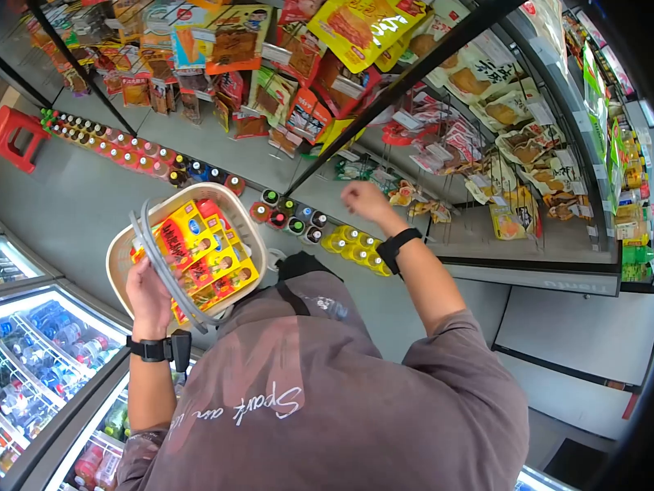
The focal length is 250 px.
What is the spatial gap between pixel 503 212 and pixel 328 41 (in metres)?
1.016

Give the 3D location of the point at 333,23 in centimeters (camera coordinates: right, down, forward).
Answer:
(3.5, -46.1, 37.3)

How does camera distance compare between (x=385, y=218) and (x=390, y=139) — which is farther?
(x=390, y=139)

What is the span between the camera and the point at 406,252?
1.419 feet

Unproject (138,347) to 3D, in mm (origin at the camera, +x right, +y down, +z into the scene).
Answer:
(-275, 158, 273)

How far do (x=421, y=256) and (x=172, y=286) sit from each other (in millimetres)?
438

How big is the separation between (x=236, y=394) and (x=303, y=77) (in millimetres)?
828

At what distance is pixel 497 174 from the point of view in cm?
73.9

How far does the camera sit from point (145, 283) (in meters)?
0.310

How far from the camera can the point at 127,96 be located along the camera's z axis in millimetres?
843

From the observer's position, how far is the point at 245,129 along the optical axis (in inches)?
43.64

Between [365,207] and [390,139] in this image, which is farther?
[390,139]

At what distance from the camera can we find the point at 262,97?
81.4 cm

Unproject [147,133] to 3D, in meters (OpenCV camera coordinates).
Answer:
(-0.937, -0.602, 0.983)

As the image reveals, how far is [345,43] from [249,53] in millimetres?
351

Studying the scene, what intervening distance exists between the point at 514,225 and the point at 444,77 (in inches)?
33.51

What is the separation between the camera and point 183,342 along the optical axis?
322 millimetres

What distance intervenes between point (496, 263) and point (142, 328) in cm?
136.6

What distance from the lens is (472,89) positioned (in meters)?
0.473

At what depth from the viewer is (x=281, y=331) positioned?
33.0 centimetres
